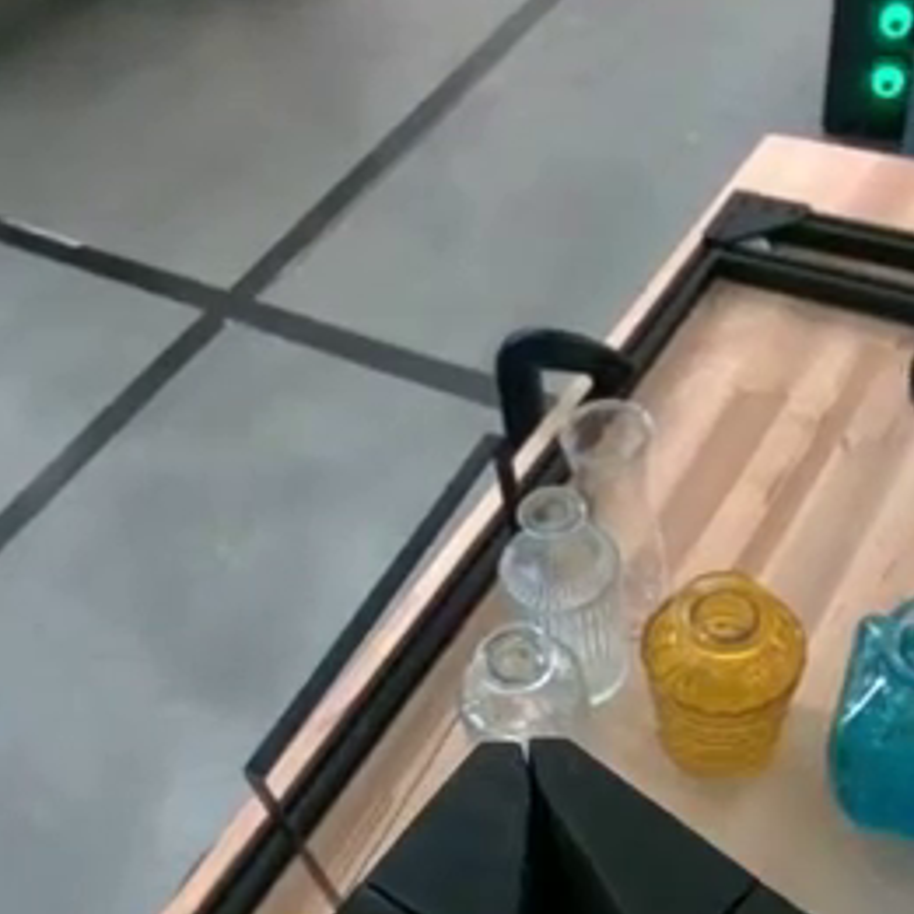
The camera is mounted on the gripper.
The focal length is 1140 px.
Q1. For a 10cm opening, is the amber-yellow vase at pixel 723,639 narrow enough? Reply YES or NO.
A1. YES

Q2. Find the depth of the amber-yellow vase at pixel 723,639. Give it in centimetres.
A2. 49cm

